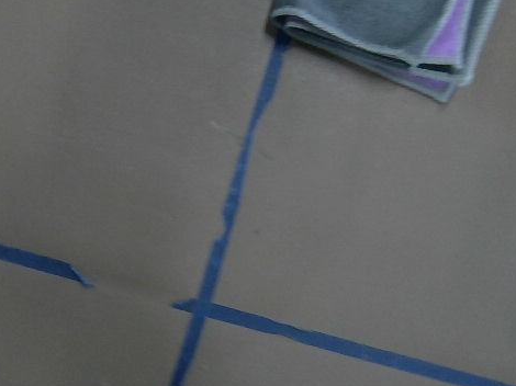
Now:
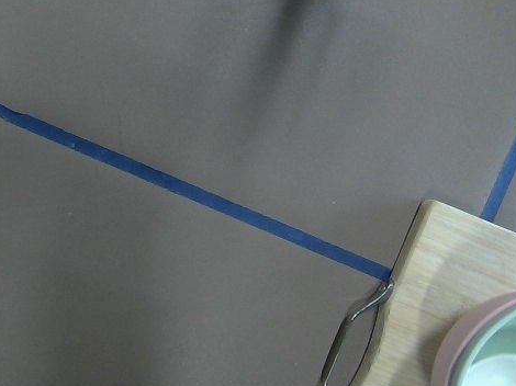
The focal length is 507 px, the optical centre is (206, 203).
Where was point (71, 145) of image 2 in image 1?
[366, 358]
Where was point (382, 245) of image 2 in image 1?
out of view
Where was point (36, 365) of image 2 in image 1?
out of view
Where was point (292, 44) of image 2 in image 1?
out of view
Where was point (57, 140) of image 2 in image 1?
[351, 355]
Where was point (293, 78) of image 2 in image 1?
out of view
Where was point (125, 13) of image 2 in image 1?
[404, 215]
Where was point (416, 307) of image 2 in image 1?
out of view
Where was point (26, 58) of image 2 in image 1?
[309, 274]
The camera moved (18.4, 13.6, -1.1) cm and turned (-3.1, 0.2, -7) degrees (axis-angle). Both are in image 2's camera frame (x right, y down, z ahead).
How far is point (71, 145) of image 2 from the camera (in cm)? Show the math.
In image 1: (366, 358)
Lens distortion: small
Corrected for the turn = (366, 358) rotated by (3.1, -0.2, 7) degrees = (343, 346)
Shift in x = 343 - 71 = 272 px
Pixels from centre = 343 - 206 = 137 px
Depth = (focal length * move right - pixels from centre * move ahead) / shift = (507 * 18.4 - 137 * (-1.1)) / 272 = (9328.8 - (-150.7)) / 272 = 9479.5 / 272 = 34.9 cm
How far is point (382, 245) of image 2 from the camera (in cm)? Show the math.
In image 1: out of view, so can't triangulate
Estimated depth ~ 35.7 cm
